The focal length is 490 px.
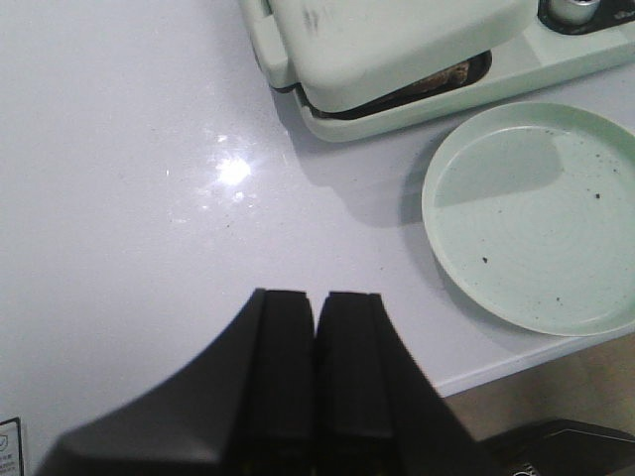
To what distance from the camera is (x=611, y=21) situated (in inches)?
14.46

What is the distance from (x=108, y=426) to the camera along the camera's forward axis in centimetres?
6.5

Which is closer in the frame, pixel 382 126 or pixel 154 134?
pixel 382 126

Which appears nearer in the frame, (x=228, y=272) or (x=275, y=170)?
(x=228, y=272)

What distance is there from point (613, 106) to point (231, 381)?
0.436 m

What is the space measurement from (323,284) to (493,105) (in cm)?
20.4

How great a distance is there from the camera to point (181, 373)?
3.10 inches

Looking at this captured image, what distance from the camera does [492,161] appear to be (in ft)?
1.282

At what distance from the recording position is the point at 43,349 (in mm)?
361

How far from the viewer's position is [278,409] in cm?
7.6

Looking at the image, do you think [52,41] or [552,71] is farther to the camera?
[52,41]

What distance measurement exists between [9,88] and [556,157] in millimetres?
489

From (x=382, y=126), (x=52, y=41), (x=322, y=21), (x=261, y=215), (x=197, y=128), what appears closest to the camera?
(x=322, y=21)

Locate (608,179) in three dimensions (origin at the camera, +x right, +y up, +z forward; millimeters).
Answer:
(224, 28, 378)

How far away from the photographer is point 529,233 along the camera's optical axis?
0.367 meters

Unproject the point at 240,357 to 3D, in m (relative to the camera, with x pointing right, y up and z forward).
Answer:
(-0.013, -0.024, 0.084)

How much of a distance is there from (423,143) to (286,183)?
4.72 inches

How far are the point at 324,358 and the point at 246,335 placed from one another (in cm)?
1.5

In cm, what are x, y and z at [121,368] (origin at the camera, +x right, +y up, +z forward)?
(-14.1, -10.9, 35.2)

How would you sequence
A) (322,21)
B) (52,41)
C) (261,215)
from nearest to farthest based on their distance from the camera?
1. (322,21)
2. (261,215)
3. (52,41)

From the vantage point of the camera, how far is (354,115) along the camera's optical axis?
353 millimetres

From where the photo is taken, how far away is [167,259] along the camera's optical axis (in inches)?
15.06

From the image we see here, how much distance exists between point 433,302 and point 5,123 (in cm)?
40.5
